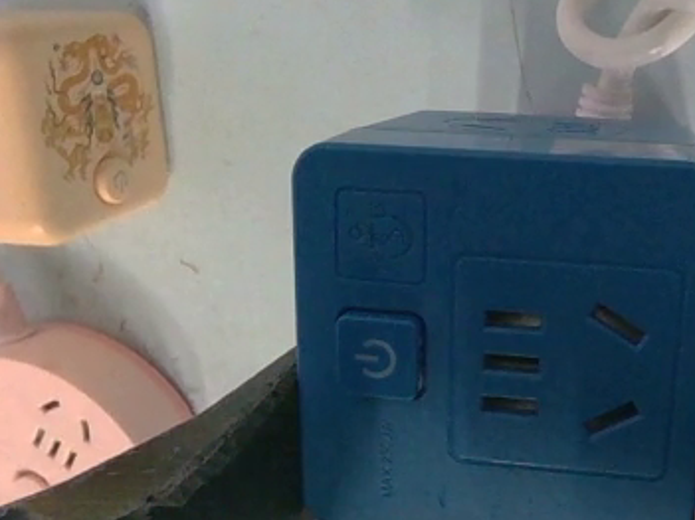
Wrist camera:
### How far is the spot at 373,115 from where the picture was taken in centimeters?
Close to 24.7 cm.

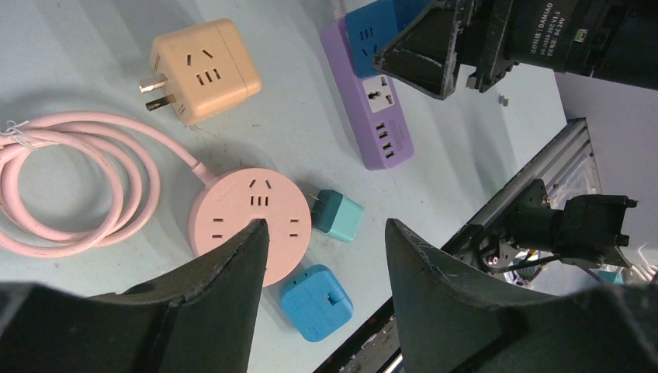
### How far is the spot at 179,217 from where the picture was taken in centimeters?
Close to 27.3 cm.

